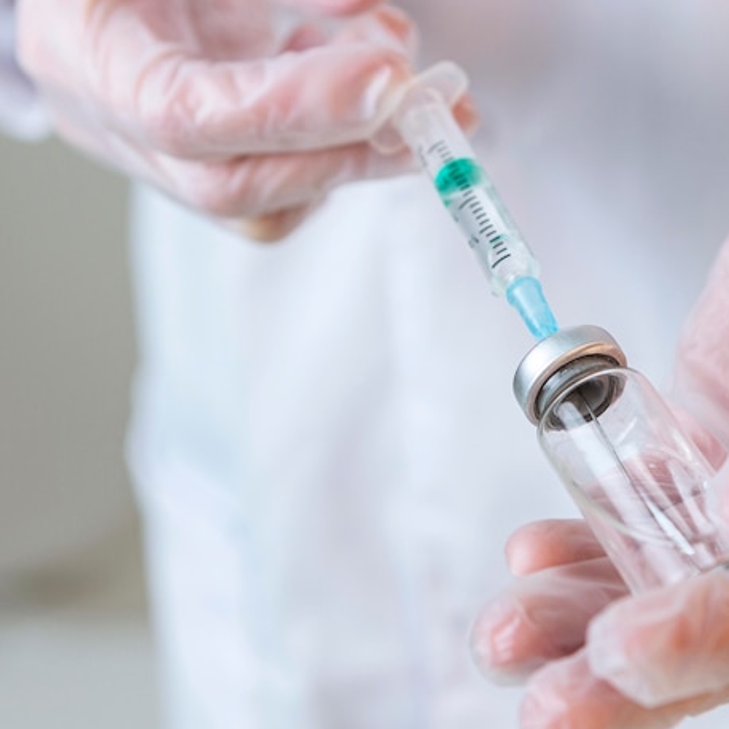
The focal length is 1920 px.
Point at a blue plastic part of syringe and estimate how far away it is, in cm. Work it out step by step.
Position in the image: (532, 306)
Edges: (516, 279), (548, 333)
Span in the image = √((548 - 516)² + (333 - 279)²) = 63 px
Actual span ≈ 1.3 cm
Distance = focal length · actual span / span in the image = 1920 · 1.3 / 63 = 39.6 cm
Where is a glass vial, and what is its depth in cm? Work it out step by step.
Position in the image: (619, 459)
Edges: (549, 338), (693, 573)
Span in the image = √((693 - 549)² + (573 - 338)²) = 276 px
Actual span ≈ 5.2 cm
Distance = focal length · actual span / span in the image = 1920 · 5.2 / 276 = 36.2 cm
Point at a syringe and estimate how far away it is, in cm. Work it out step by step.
Position in the image: (471, 198)
Edges: (411, 86), (545, 335)
Span in the image = √((545 - 411)² + (335 - 86)²) = 283 px
Actual span ≈ 5.9 cm
Distance = focal length · actual span / span in the image = 1920 · 5.9 / 283 = 40.0 cm
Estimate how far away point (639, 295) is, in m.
0.466
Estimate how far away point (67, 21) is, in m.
0.448
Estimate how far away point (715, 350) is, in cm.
38.9
